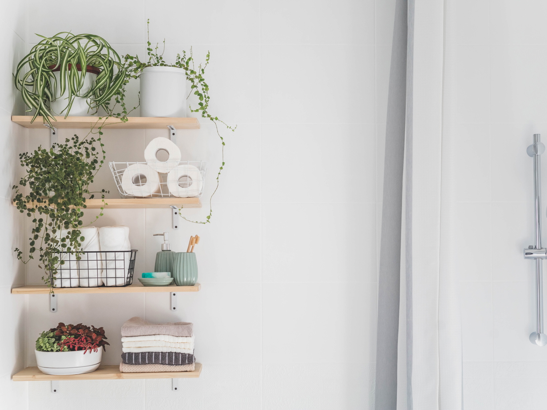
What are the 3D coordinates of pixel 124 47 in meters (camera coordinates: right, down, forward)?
(-0.48, -0.51, 1.50)

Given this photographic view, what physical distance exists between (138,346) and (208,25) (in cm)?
102

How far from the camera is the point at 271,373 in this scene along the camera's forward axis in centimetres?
148

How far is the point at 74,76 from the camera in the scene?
134 cm

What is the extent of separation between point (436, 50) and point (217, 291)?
36.9 inches

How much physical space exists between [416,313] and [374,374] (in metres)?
0.46

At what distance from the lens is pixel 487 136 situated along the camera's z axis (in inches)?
59.7

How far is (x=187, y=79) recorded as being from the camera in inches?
57.2

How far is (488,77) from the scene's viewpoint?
1521 millimetres

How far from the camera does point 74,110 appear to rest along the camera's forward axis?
4.49 feet

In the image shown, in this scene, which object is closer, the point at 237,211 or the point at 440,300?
the point at 440,300

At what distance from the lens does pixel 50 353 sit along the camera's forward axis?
1326mm

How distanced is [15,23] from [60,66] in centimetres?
24

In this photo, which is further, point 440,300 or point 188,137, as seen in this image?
point 188,137

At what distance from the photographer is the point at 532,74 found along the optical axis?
60.0 inches

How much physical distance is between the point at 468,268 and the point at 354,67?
0.75 meters

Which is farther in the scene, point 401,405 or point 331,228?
point 331,228

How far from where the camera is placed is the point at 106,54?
4.78 feet

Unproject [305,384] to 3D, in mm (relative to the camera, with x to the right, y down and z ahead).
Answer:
(103, 572, 1483)

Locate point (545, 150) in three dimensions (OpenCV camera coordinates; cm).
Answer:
(89, -18, 152)

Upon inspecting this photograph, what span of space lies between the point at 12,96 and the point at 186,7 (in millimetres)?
601
